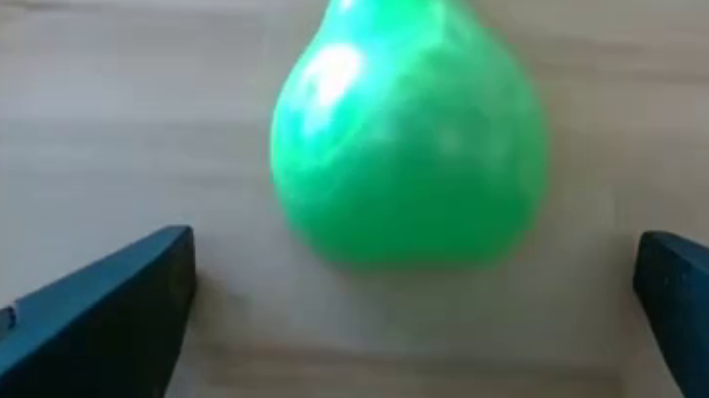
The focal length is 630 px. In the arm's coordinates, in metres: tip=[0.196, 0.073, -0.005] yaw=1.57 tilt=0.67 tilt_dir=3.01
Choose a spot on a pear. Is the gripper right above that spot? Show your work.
Pear: pixel (409, 139)
Spot straight below the gripper: (414, 259)
Offset right in the image: about -0.005 m
Offset up in the image: about 0.014 m
Image right, in the arm's axes = (cos(yaw), sin(yaw)) = (cos(1.57), sin(1.57)) = (0.001, 1.000)
Image up, in the arm's axes = (-sin(yaw), cos(yaw)) = (-1.000, 0.001)
Move = offset right * image right + offset up * image up = -0.005 * (0.001, 1.000) + 0.014 * (-1.000, 0.001) = (-0.014, -0.005) m
Goal = tip + move = (0.196, 0.073) + (-0.014, -0.005) = (0.182, 0.068) m
Length of the move = sqrt((-0.014)^2 + (-0.005)^2) = 0.015 m
Lined up (within 0.02 m)? 0.015 < 0.02, so yes
